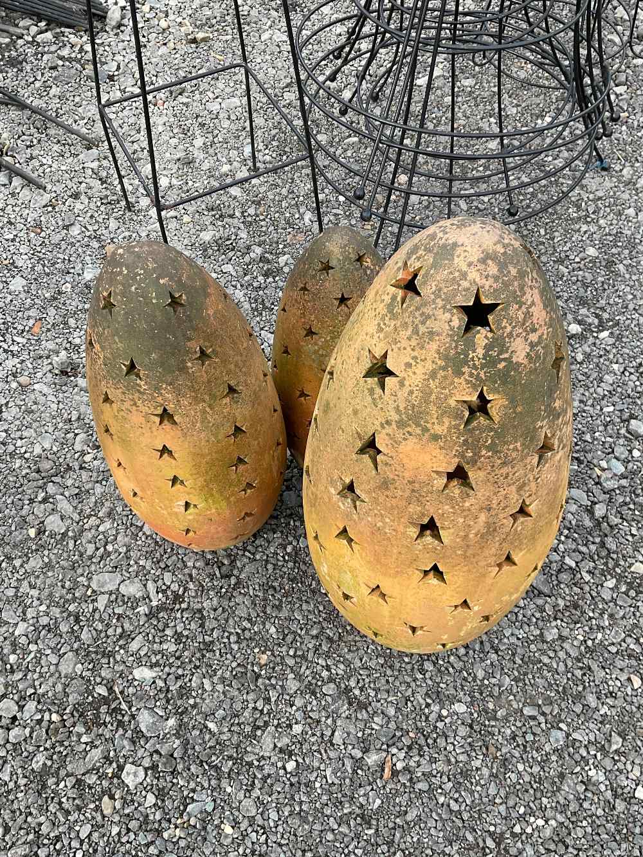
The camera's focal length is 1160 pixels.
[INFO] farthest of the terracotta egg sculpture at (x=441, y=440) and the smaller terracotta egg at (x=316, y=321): smaller terracotta egg
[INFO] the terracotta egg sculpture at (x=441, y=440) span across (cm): 32
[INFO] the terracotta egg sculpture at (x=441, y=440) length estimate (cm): 54
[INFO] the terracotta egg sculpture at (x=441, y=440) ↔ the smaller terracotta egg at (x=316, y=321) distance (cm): 44
